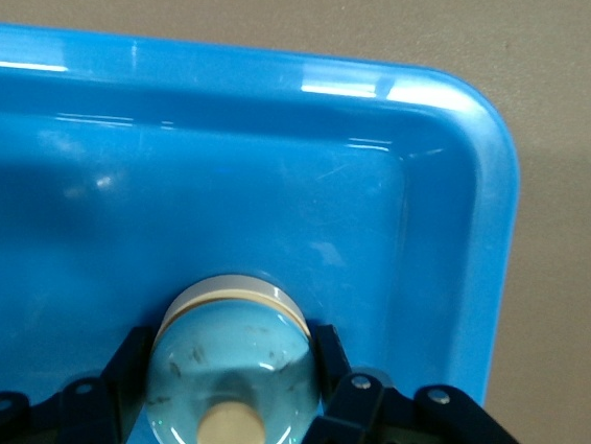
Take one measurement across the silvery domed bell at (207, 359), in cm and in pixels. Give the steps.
True size ≈ 5.3 cm
Edge pixels: (149, 359), (314, 359)
Size in the image = 314 − 149 = 165 px
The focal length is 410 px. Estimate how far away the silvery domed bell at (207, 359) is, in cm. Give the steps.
Depth = focal length × true size ÷ size in the image = 410 × 5.3 ÷ 165 = 13.2 cm
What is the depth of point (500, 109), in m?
0.153
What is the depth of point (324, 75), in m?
0.116
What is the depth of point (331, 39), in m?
0.147
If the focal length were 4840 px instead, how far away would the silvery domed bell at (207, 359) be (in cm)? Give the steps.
Depth = focal length × true size ÷ size in the image = 4840 × 5.3 ÷ 165 = 155.5 cm
